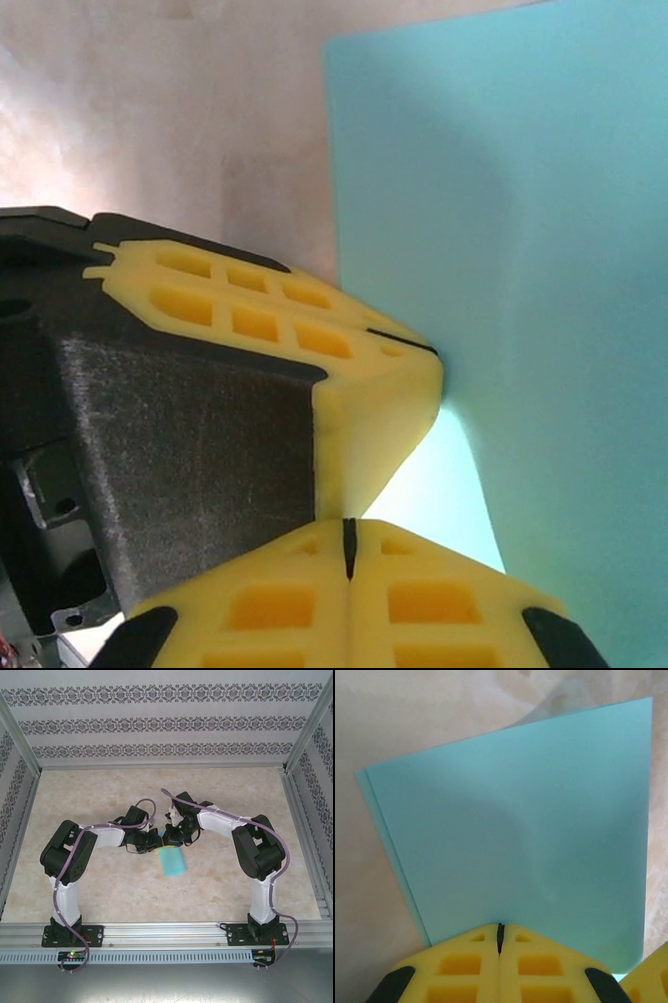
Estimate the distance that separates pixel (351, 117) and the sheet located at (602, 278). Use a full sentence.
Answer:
A straight line from pixel (351, 117) to the sheet located at (602, 278) would be 5.4 cm long.
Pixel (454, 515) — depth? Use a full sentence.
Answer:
The camera is separated from pixel (454, 515) by 12.1 cm.
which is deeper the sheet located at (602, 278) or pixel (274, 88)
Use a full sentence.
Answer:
Ranking the sheet located at (602, 278) and pixel (274, 88) by depth, the farther comes out as pixel (274, 88).
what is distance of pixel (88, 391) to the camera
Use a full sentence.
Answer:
Looking through the camera, pixel (88, 391) is about 7.1 cm away.
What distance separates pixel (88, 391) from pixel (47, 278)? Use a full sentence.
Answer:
The vector from pixel (88, 391) to pixel (47, 278) has a length of 2.3 cm.
